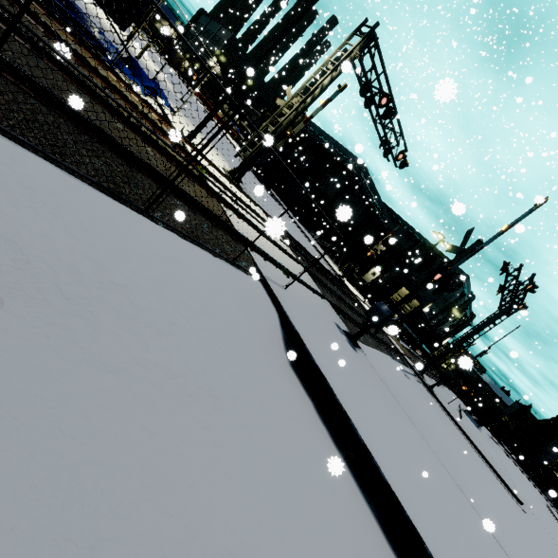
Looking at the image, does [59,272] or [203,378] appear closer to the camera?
[59,272]

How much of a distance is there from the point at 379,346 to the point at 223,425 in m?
15.6

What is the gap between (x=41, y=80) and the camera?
4.88 m

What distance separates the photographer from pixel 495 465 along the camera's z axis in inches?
806

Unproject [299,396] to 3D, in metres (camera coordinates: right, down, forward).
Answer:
(0.38, 2.10, 5.34)

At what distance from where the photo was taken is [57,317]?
2.66 m

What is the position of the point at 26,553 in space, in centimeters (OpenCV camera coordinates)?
(-130, 141, 155)

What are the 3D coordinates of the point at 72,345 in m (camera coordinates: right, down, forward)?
(-1.75, 0.57, 2.60)

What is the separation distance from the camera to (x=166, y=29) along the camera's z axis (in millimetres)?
5747

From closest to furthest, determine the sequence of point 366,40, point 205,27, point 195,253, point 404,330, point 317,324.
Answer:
point 195,253 < point 317,324 < point 366,40 < point 404,330 < point 205,27

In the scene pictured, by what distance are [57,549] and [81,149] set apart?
4475 mm

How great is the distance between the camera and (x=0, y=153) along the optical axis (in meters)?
3.05

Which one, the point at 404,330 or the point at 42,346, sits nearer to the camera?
the point at 42,346

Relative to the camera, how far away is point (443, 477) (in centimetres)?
729

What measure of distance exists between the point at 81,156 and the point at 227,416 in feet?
11.9

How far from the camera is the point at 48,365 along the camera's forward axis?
2.33m

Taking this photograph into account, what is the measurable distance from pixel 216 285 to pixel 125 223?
1621 millimetres

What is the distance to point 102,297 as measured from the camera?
305cm

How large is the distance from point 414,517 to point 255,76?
297 ft

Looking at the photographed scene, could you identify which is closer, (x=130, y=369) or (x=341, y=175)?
(x=130, y=369)

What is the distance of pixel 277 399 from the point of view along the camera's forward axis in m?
4.61

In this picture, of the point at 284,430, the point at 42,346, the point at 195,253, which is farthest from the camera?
the point at 195,253

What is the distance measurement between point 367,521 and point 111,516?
12.4 feet
